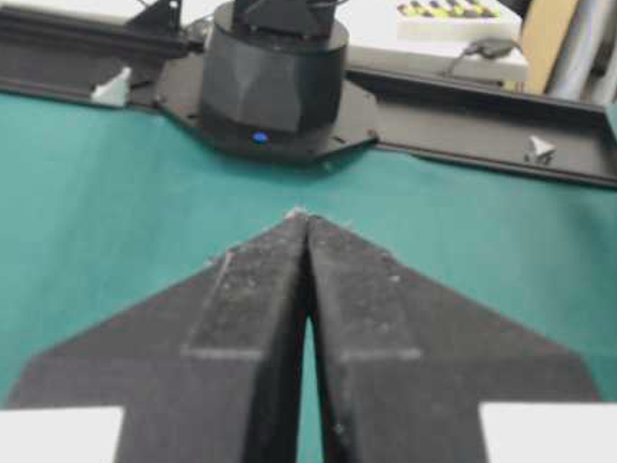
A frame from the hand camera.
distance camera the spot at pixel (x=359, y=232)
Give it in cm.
approximately 70.9 centimeters
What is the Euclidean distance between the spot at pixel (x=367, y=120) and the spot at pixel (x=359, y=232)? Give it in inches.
approximately 6.5 inches
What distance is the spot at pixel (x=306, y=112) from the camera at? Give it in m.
approximately 0.775 meters
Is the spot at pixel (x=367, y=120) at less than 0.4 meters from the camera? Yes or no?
no
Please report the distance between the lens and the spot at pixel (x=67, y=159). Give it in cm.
approximately 72.1 centimeters
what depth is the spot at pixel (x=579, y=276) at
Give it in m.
approximately 0.713 meters
